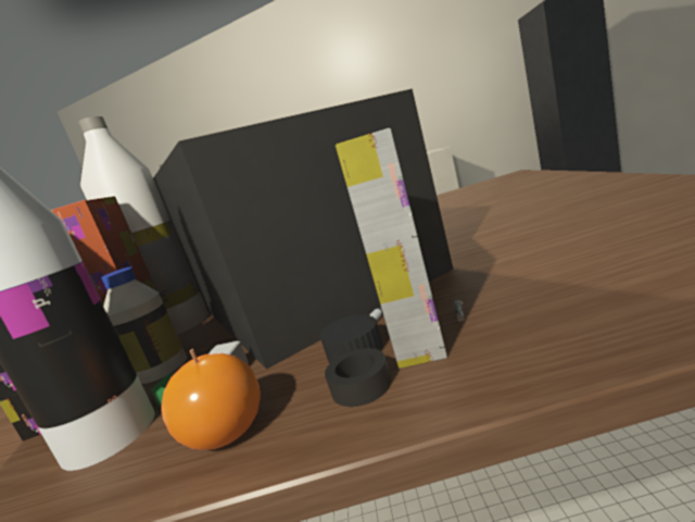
- Along the viewing direction, how far away is the box at (392, 246)? Answer in centimeters. Number only.
= 28.3
- What's the camera depth reading for the bottle at (142, 220)? Answer in centimeters. Number only.
= 52.5
- Would point (83, 404) be more than 10 cm from the camera in this shot? (Y/N)
= Y
- Relative to the camera, is point (483, 500) farther off than point (389, 177)? (Y/N)
= Y
- Depth of point (147, 368) from the viewer? Answer in centimeters. Number only.
= 42.1
